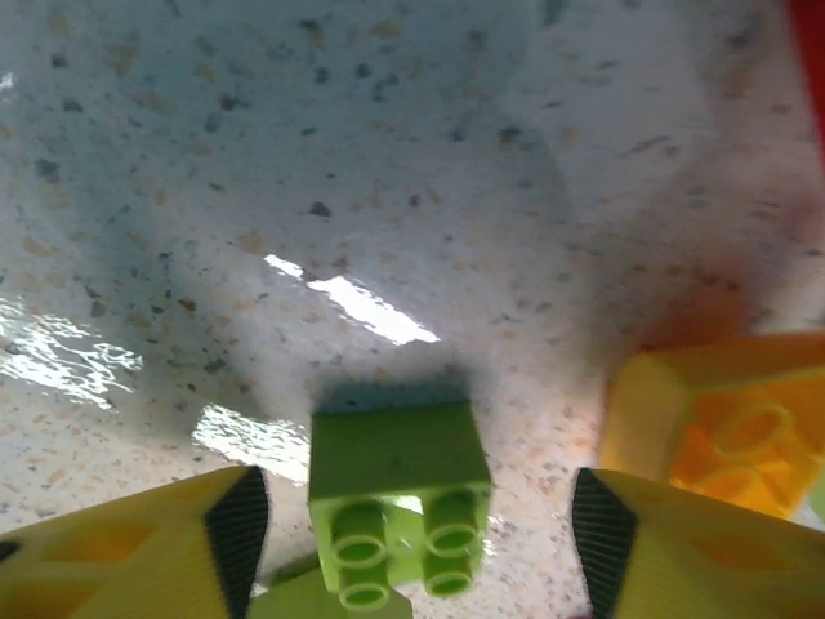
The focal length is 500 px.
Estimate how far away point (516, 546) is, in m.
0.14
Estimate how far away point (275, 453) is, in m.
0.10
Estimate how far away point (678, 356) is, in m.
0.08
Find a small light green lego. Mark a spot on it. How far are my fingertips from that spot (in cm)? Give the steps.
Where the fingertips would meet: at (419, 493), depth: about 9.3 cm
Small light green lego: at (400, 476), depth: about 8.6 cm
Ahead = object depth - fingertip depth = 8.6 - 9.3 = -0.7 cm
Right of the fingertips: about -0.3 cm
Down from the fingertips: about -0.6 cm
Distance = sqrt(ahead^2 + right^2 + down^2) = sqrt((-0.7)^2 + (-0.3)^2 + (-0.6)^2) = 1.0 cm
